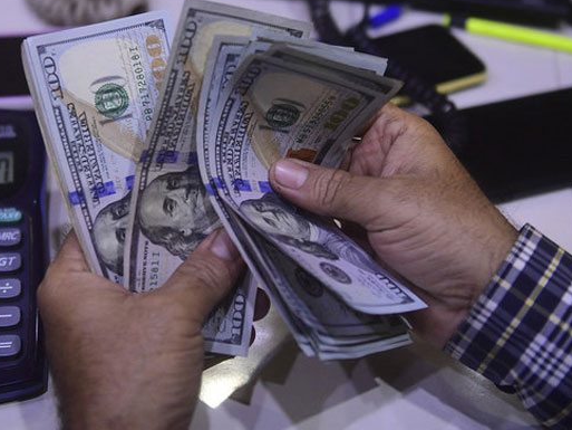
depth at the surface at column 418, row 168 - 499 mm
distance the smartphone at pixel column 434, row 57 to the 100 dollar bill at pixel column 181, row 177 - 222 mm
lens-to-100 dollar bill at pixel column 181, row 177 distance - 488 mm
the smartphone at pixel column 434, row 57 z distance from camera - 627 mm
